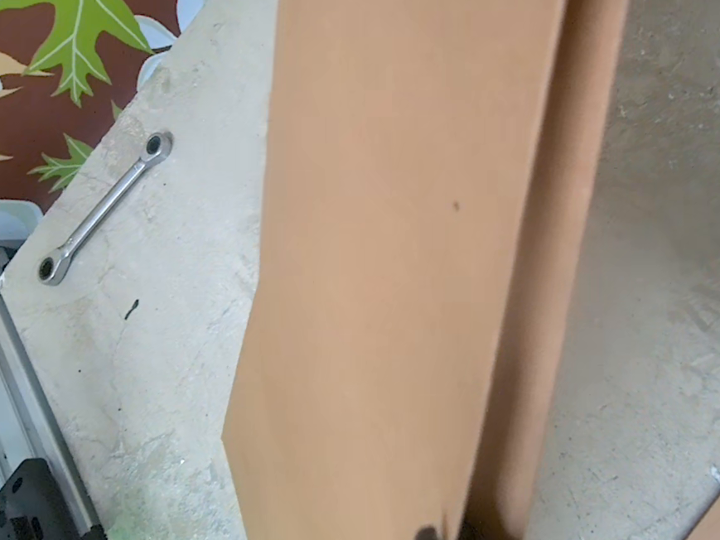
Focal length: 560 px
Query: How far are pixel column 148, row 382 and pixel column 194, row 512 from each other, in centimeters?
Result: Around 8.5cm, point to point.
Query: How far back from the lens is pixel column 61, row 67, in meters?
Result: Estimated at 0.482m.
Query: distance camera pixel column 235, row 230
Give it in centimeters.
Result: 37.9cm from the camera.
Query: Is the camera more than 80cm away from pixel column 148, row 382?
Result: no
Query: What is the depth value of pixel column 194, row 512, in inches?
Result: I'd estimate 13.6in.
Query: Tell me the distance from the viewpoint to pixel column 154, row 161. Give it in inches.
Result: It's 16.9in away.
